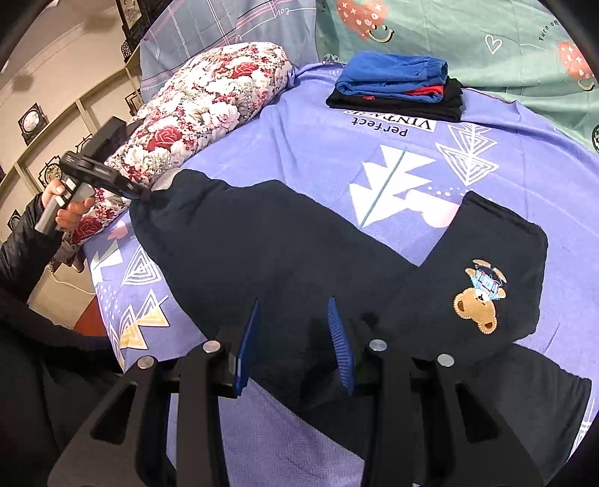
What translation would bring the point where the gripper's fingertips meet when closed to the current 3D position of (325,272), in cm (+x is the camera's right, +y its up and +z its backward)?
(2.3, 1.3, -6.5)

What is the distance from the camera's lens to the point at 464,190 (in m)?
0.229

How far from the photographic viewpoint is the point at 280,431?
0.409ft

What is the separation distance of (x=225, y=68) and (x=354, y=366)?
0.684 m

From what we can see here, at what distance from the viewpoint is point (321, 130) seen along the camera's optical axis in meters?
0.378

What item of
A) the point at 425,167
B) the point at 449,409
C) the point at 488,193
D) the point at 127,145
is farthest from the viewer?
the point at 127,145

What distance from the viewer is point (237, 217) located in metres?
0.254

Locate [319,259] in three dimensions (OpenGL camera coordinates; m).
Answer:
(0.020, -0.013, -0.202)

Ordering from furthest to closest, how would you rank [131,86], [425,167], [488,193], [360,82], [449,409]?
1. [131,86]
2. [360,82]
3. [425,167]
4. [488,193]
5. [449,409]

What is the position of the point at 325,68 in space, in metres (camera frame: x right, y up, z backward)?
(0.082, 0.490, -0.503)

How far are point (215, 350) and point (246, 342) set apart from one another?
0.013m

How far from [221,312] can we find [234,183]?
9.21 inches

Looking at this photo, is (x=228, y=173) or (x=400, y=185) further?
(x=228, y=173)

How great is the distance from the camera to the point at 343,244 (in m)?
0.204

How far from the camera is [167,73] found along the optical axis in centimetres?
88.6

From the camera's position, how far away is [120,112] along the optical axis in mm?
1381

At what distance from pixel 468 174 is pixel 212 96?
21.70 inches

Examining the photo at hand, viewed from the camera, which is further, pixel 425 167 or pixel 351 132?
pixel 351 132

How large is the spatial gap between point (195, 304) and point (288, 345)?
0.105 metres

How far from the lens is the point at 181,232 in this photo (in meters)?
0.264

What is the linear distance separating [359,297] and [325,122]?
34.2 cm

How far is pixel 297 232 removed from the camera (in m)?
0.222

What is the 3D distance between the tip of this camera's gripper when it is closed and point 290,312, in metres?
0.056

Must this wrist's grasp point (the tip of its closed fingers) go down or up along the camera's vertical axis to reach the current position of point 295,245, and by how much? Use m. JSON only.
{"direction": "up", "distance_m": 0.036}

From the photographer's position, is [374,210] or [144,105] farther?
[144,105]

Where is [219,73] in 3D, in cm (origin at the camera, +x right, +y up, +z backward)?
(-20.4, 45.0, -46.1)

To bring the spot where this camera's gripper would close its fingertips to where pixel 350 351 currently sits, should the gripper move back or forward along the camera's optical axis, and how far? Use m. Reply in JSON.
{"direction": "back", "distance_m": 0.052}
